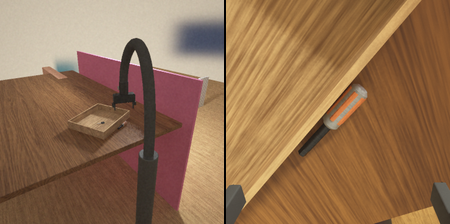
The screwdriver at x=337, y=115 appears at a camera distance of 19.9 centimeters.
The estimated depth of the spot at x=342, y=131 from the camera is 22.9 centimeters.
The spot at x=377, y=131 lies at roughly 22.7 centimeters from the camera.
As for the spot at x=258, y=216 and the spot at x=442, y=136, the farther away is the spot at x=258, y=216.
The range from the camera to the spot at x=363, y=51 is 14.7 centimeters.
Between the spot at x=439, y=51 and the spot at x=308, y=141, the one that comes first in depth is the spot at x=439, y=51.
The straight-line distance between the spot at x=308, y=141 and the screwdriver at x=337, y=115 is 4.6 centimeters.
